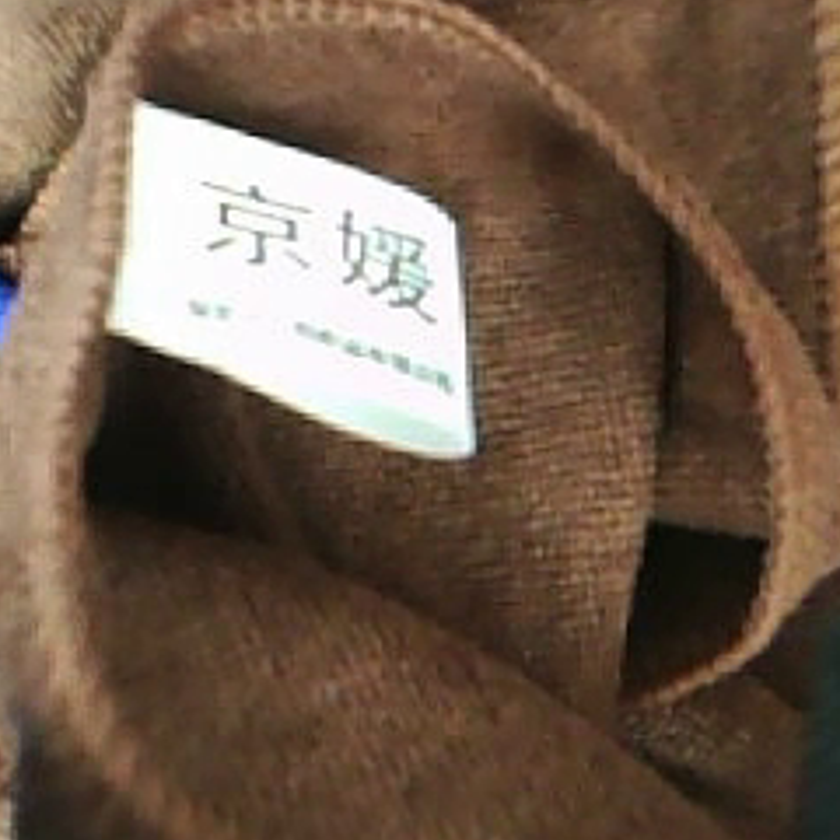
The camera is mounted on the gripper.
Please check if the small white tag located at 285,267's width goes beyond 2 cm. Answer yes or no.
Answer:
Yes.
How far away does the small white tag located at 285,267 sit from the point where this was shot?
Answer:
14.1 cm.
